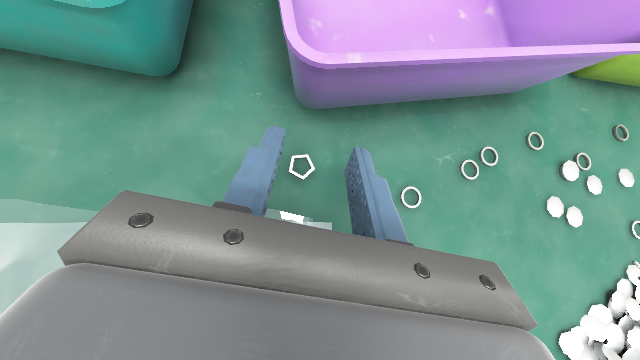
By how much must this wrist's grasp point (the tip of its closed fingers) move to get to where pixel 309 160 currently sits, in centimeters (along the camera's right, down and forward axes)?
(-0.7, 0.2, 4.8)

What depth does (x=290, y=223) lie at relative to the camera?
0.067 meters

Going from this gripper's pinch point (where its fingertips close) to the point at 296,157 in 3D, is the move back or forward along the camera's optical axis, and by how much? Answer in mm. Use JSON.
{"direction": "forward", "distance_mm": 46}

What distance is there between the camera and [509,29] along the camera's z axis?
25.6cm

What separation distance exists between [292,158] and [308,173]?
0.059ft

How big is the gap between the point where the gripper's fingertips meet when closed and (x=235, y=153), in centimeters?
7.7

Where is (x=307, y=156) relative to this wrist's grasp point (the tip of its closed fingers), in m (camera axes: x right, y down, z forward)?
(-0.008, -0.001, 0.048)

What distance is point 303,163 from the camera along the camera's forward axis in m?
0.202

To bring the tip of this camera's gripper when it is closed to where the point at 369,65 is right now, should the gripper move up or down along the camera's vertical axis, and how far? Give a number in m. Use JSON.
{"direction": "up", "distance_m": 0.042}

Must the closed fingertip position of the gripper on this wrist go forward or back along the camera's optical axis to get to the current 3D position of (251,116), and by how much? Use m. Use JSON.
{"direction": "forward", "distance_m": 0.048}

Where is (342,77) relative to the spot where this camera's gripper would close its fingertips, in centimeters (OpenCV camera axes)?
(1.6, -4.4, -0.5)

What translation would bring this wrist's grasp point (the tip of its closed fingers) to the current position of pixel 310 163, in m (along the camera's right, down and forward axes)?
(-0.006, 0.005, 0.048)

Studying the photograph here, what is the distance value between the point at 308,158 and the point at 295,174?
17mm

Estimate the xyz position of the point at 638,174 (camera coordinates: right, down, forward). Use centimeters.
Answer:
(36.0, -0.6, 27.2)

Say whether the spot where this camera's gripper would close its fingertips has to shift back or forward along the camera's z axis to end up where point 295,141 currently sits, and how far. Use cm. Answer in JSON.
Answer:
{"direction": "forward", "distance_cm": 5.2}

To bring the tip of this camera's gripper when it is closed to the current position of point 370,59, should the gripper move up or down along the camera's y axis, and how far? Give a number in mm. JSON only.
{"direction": "up", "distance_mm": 44}

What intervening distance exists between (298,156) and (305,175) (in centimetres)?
1.7

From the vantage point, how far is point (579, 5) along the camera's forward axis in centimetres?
20.4

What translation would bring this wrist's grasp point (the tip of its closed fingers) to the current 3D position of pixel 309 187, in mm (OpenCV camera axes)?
(-7, 24, 48)

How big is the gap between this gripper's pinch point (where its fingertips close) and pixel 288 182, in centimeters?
5.5
